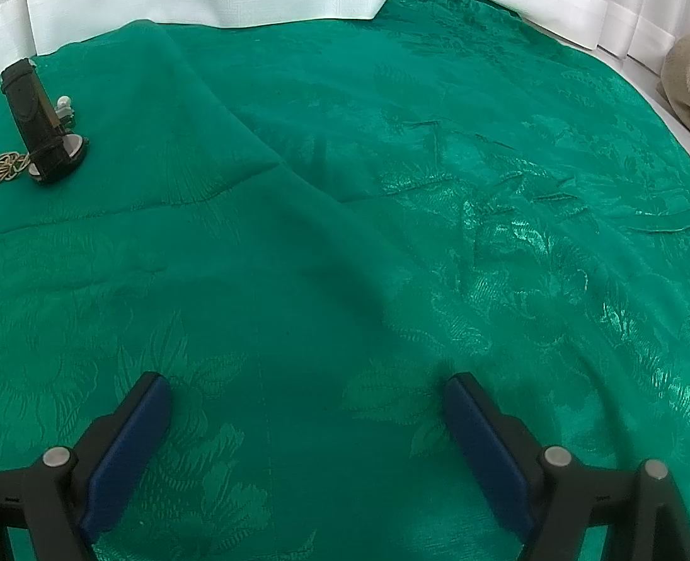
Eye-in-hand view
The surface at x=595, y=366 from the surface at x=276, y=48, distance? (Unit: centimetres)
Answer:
29.1
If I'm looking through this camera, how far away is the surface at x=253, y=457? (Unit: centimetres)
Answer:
10.1
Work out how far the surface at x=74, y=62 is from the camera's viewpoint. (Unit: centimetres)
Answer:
24.7
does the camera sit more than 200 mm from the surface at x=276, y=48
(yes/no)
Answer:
Yes
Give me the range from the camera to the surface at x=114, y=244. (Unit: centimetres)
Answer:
14.3
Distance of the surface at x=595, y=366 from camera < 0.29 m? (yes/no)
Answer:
Yes
